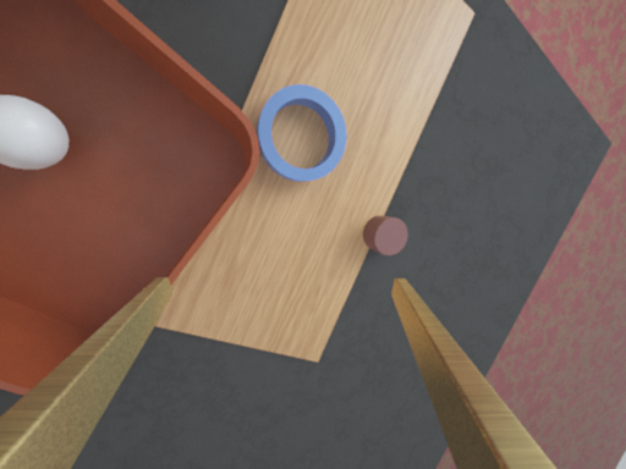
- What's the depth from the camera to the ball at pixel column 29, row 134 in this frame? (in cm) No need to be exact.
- 20 centimetres.
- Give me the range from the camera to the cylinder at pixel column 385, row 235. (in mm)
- 338 millimetres.
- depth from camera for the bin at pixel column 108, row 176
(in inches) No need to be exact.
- 10 inches.
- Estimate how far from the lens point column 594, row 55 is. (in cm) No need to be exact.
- 152 centimetres.
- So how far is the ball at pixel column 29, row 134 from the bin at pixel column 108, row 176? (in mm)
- 65 millimetres.
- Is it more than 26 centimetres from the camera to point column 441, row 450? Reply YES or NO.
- YES.
